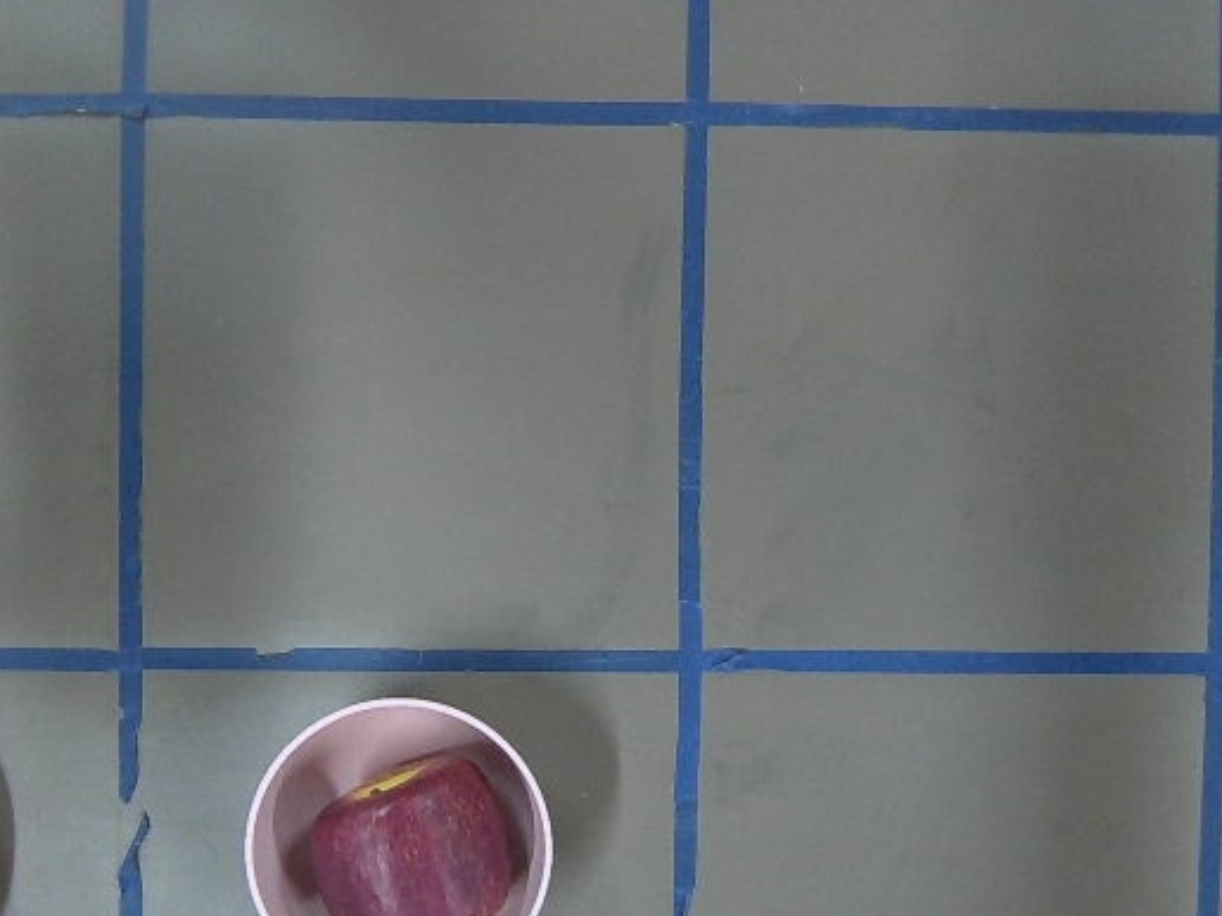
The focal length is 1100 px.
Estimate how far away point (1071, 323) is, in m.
0.483
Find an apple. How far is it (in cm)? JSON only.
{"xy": [411, 848], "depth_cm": 43.4}
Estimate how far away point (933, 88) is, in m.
0.478
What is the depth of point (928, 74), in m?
0.477
